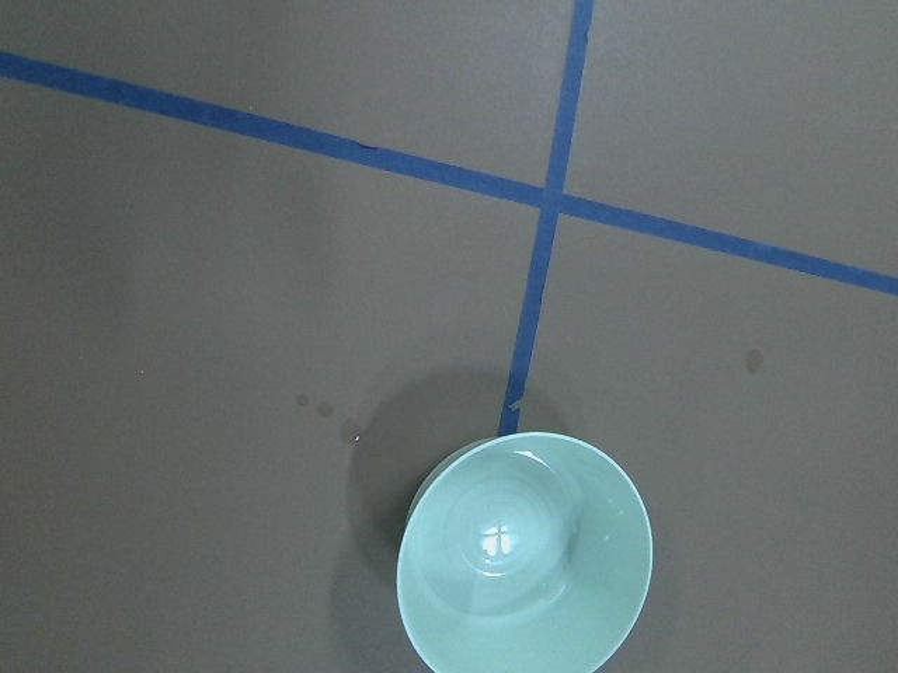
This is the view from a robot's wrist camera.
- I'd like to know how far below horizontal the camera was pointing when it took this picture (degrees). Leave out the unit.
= 77
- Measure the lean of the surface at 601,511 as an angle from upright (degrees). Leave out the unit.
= 21
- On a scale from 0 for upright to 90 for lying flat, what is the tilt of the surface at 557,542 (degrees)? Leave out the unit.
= 82
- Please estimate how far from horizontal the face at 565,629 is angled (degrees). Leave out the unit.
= 73
